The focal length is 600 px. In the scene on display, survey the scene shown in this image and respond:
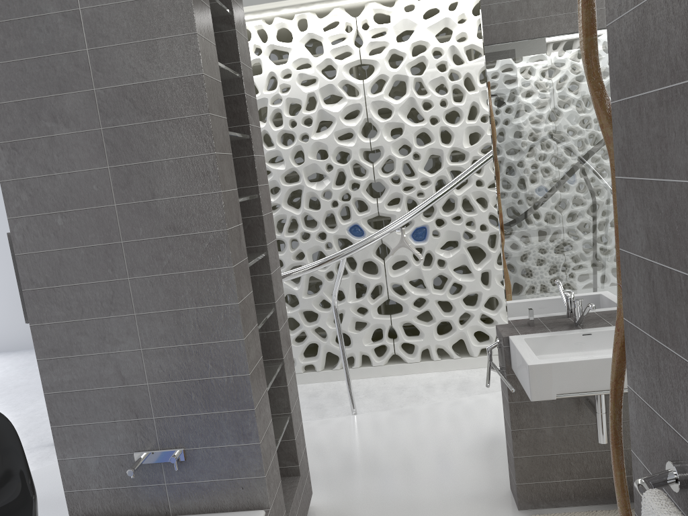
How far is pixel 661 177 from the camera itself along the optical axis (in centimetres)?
90

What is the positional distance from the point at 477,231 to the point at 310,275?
1.46m

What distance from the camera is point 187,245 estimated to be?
2112mm

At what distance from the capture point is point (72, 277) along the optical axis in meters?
2.16

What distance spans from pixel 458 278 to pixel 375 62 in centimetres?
191

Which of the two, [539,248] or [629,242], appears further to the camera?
[539,248]

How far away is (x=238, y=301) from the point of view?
2127 millimetres

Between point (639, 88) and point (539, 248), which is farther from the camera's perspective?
point (539, 248)

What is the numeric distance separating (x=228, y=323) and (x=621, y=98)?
1.52m

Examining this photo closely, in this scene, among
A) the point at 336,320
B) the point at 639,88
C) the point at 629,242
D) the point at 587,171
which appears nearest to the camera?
the point at 639,88

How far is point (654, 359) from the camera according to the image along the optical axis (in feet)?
3.29

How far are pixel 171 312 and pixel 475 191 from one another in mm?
3326

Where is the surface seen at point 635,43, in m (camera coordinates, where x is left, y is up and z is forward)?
(-0.46, 0.34, 0.94)

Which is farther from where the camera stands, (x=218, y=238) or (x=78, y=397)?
(x=78, y=397)

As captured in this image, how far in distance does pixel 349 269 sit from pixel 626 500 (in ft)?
12.3

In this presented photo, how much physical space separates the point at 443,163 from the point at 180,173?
10.5 feet

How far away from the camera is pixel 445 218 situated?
16.3 feet

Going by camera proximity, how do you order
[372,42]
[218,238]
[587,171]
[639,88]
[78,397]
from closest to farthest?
[639,88] < [218,238] < [78,397] < [587,171] < [372,42]

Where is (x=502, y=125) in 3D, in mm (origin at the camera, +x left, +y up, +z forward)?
(-707, 590, 2650)

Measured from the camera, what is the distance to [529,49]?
259 centimetres

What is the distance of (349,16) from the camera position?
4.80 m

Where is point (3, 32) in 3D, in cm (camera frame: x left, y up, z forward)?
(117, 77, 205)

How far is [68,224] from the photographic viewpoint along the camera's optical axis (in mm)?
2134
